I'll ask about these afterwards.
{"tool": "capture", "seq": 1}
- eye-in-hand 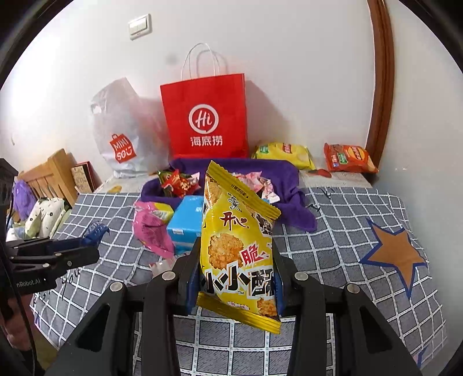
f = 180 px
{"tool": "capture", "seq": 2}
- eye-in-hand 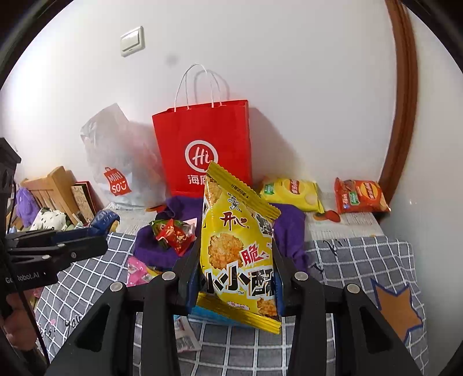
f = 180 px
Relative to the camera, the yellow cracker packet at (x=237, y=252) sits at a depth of 86 millimeters.
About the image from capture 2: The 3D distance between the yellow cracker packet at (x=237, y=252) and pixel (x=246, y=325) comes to 225 millimeters.
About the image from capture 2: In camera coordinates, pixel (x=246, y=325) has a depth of 226 millimeters.
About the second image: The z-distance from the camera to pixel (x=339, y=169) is 484 millimeters.
